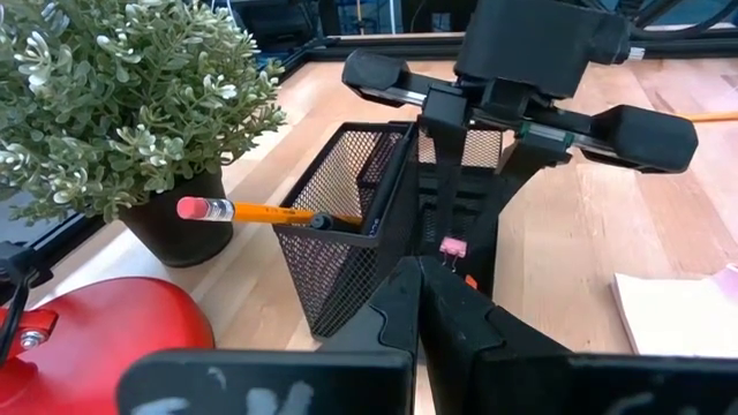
What's the z-distance of pixel column 196, row 300 from the camera (meters)? Round it.

0.27 m

Measure how much further back pixel column 657, row 209 is relative to pixel column 223, row 50. (in meters) Round it.

0.07 m

Pixel column 118, row 117 vs pixel column 266, row 276: is the first one farther from the camera?

no

